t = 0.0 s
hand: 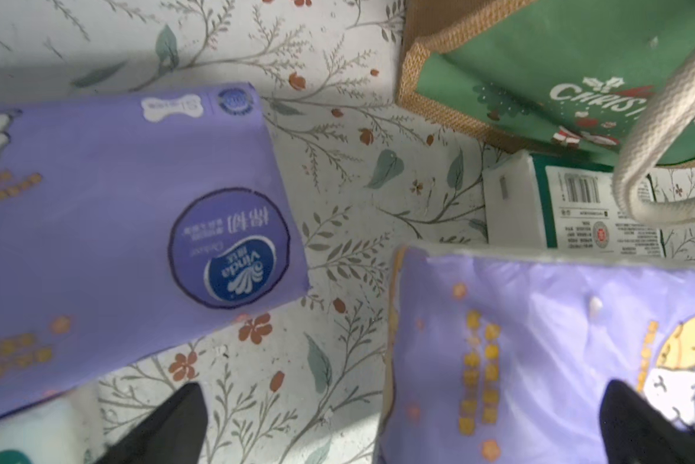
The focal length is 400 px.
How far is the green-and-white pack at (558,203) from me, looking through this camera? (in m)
~0.266 m
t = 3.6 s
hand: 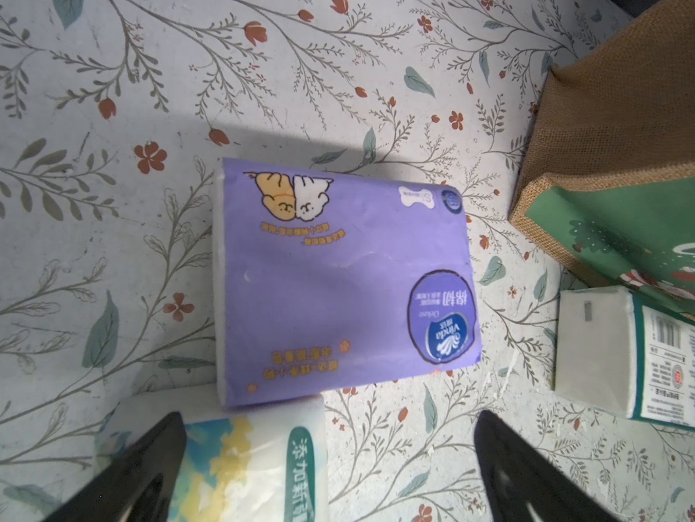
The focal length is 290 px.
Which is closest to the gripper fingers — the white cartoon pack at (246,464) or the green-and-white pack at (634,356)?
the white cartoon pack
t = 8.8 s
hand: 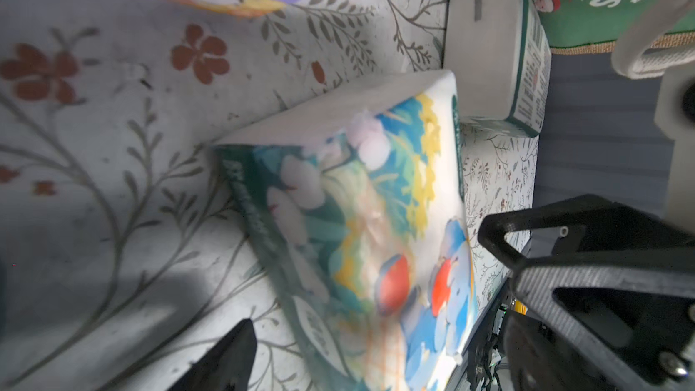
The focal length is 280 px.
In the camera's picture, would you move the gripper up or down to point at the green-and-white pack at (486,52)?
up
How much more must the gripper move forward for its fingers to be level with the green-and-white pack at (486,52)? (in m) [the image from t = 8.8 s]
~0.146 m
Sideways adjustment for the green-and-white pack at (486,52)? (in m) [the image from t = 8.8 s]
right by 0.074 m
